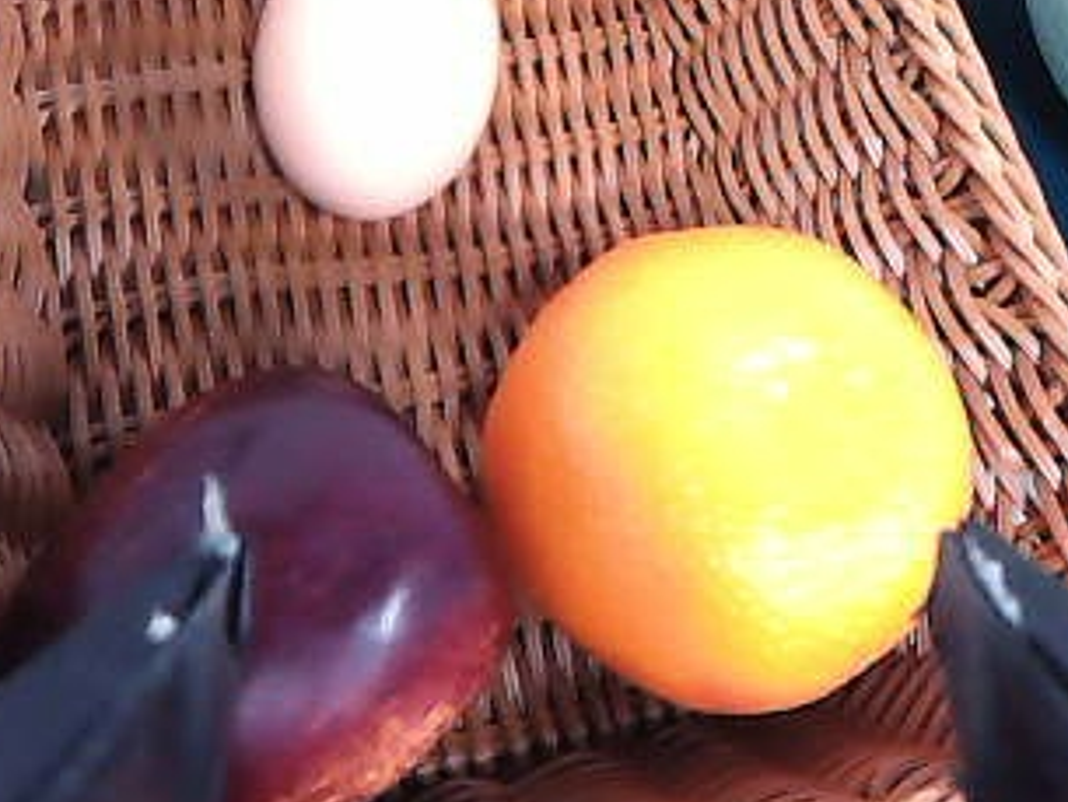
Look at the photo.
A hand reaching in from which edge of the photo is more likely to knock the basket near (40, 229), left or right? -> left
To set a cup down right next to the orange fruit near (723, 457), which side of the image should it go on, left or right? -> right
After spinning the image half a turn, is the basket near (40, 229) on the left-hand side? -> no
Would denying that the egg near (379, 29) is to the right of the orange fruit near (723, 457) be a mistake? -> no
